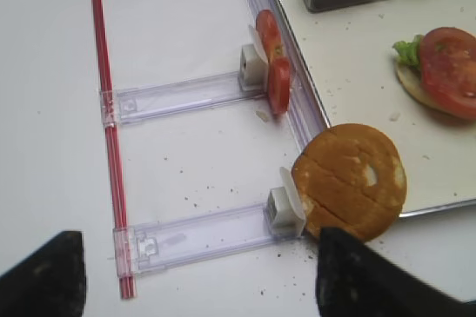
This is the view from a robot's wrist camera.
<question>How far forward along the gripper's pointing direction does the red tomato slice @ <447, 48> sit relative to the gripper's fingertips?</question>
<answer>27.6 cm</answer>
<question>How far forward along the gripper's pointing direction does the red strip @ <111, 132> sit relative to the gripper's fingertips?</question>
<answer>27.1 cm</answer>
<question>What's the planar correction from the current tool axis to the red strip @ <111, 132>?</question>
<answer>left 7.8 cm; down 4.9 cm</answer>
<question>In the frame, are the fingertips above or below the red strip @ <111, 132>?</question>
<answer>below</answer>
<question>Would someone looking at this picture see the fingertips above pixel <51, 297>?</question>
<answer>yes</answer>
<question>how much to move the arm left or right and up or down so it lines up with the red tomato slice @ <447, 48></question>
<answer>right 21.6 cm; up 2.5 cm</answer>
